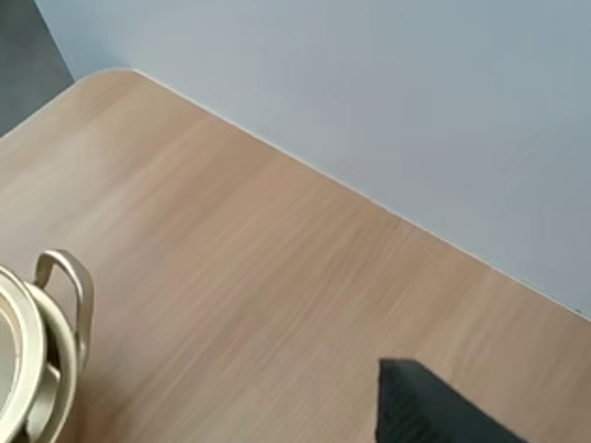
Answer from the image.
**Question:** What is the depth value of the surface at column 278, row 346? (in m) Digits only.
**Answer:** 0.492

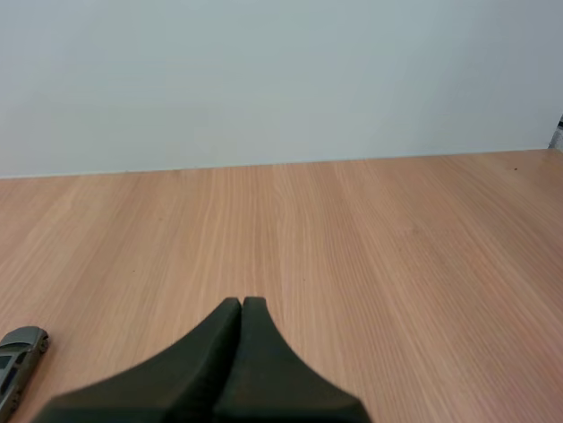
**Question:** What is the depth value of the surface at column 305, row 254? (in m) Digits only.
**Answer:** 0.331

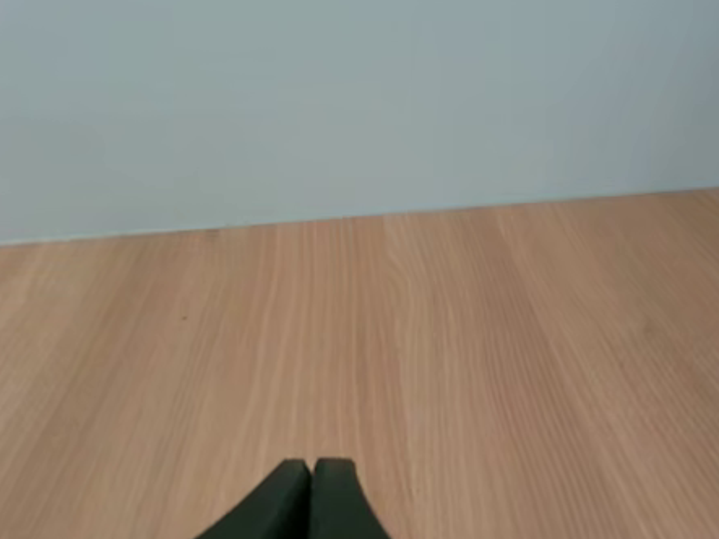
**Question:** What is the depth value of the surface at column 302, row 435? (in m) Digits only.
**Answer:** 0.298

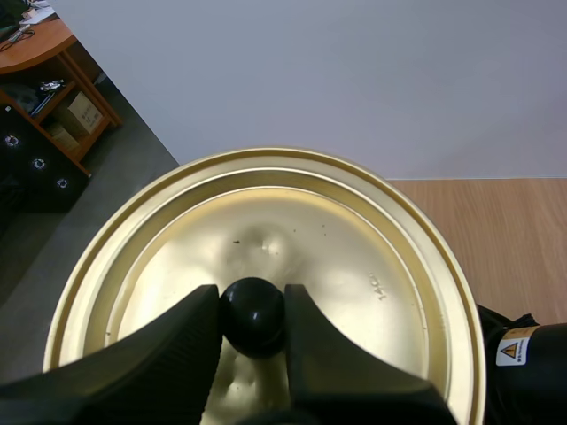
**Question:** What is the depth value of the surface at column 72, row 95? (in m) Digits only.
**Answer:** 2.163

